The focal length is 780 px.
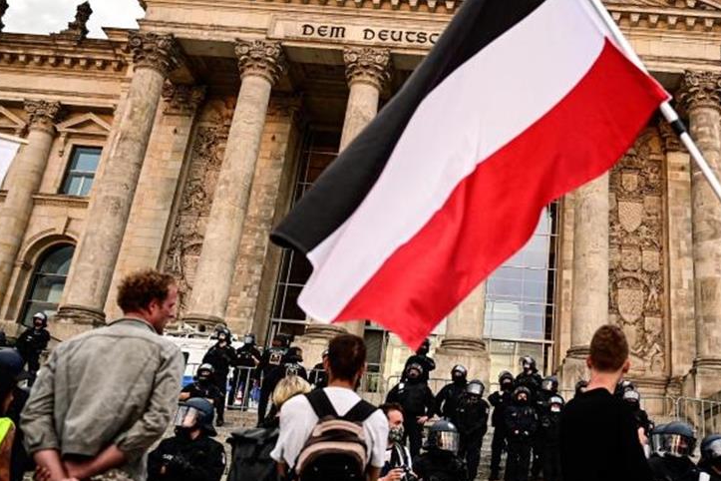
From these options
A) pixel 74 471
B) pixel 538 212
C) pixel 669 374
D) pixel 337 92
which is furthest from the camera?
pixel 337 92

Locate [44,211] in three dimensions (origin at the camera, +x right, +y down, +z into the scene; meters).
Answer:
(-10.93, -1.07, 28.13)

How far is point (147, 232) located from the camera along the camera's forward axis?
23.9 m

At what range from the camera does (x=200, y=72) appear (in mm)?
25092

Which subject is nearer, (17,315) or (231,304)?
(231,304)

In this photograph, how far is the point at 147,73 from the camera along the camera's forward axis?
22.5 metres

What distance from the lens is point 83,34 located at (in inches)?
1191

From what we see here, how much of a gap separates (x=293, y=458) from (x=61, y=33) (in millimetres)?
29664

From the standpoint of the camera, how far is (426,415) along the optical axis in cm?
1175

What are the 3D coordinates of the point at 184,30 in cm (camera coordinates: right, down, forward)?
(-514, -618, 2309)

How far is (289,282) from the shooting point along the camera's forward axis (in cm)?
2516

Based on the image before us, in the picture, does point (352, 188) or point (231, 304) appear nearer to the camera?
point (352, 188)

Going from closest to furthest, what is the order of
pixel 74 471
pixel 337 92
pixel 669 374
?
pixel 74 471 → pixel 669 374 → pixel 337 92

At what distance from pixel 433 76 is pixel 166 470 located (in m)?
3.77

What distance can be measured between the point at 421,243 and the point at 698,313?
17.9 m

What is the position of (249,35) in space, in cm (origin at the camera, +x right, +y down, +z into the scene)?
(-325, -603, 2296)

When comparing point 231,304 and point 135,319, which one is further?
point 231,304

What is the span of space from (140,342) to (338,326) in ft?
54.8

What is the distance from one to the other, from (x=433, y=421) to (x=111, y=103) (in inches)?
963

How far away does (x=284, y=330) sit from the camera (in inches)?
977

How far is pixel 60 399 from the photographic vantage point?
12.5ft

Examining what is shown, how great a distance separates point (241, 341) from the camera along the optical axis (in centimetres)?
1976

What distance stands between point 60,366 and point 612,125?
3.12 meters
